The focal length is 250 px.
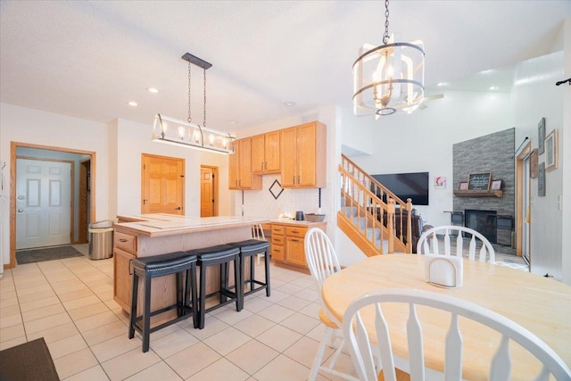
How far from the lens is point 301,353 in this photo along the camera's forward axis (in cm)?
197

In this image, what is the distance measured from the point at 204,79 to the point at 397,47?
2.68 metres

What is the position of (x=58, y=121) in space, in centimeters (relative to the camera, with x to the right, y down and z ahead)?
(-434, -131, 470)

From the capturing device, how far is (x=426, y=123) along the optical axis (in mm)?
7766

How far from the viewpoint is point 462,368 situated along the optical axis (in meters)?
0.72

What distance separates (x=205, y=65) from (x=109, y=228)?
3.90 m

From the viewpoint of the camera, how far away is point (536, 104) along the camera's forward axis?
3482 mm

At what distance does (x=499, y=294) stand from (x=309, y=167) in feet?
10.8

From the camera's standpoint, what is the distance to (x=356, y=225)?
4242 millimetres

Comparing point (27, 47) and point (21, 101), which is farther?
point (21, 101)

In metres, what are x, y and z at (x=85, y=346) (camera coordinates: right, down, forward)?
(-1.66, 1.30, 2.04)

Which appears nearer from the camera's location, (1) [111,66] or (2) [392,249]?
(1) [111,66]

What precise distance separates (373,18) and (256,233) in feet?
12.4

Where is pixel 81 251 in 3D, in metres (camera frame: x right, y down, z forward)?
(-4.51, 1.34, 5.43)

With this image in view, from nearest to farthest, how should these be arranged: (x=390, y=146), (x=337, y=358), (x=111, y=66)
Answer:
(x=337, y=358) < (x=111, y=66) < (x=390, y=146)

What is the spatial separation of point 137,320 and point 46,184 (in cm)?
573

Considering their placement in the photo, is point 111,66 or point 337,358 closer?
point 337,358

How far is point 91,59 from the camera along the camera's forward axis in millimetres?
2822

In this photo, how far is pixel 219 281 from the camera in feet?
9.66

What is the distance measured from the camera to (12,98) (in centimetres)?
397

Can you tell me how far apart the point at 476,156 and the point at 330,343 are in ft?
24.3

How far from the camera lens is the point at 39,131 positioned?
14.8 feet

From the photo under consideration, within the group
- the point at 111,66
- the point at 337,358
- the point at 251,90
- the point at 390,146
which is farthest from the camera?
the point at 390,146
